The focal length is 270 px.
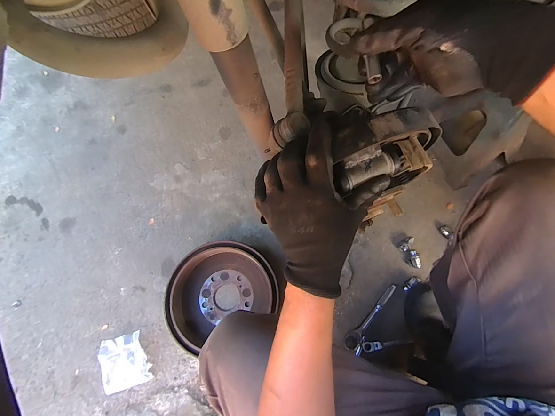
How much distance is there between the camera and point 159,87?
897 mm

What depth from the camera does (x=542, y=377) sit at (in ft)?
1.07

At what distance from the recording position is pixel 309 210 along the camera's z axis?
275 millimetres

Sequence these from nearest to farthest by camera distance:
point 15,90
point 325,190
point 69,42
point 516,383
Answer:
point 325,190, point 69,42, point 516,383, point 15,90

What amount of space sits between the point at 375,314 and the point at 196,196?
57.7 cm

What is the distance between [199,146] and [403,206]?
2.087 ft

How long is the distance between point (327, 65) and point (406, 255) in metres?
0.53

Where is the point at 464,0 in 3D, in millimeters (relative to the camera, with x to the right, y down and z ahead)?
(155, -171, 223)

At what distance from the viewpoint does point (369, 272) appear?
0.73 meters

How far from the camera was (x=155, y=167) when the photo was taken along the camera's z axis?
820 millimetres

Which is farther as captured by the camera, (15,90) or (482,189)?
(15,90)

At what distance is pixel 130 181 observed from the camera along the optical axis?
0.81 metres

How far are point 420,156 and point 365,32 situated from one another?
15.8cm

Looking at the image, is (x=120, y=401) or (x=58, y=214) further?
(x=58, y=214)

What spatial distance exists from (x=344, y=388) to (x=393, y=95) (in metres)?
0.39

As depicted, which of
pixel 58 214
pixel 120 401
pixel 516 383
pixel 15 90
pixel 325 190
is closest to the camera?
pixel 325 190

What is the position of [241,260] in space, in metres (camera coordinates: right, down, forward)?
(-0.096, 0.138, 0.719)

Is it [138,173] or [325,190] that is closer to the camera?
[325,190]

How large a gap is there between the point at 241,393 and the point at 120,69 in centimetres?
46.3

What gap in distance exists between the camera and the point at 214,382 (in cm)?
40.6

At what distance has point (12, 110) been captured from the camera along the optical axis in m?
0.85

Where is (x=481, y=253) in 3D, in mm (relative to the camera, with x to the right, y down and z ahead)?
(269, 60, 357)

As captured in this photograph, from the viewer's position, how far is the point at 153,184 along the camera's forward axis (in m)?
0.80
